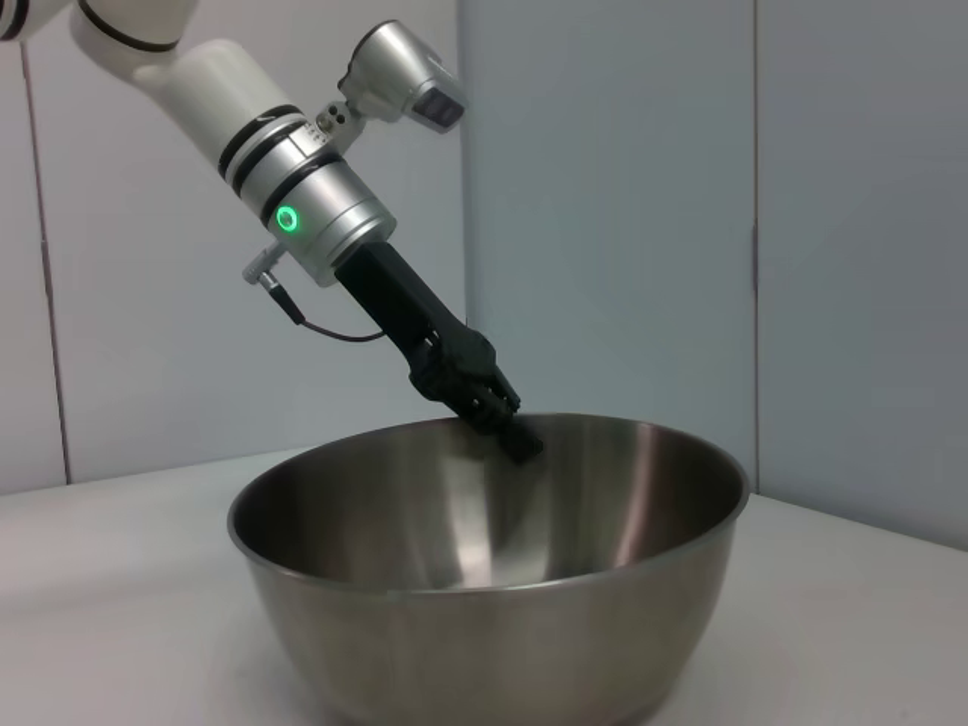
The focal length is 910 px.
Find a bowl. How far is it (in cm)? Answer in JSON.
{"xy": [546, 605], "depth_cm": 27.9}
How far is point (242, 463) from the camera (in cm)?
84.0
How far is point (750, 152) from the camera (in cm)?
60.7
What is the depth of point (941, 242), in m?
0.496
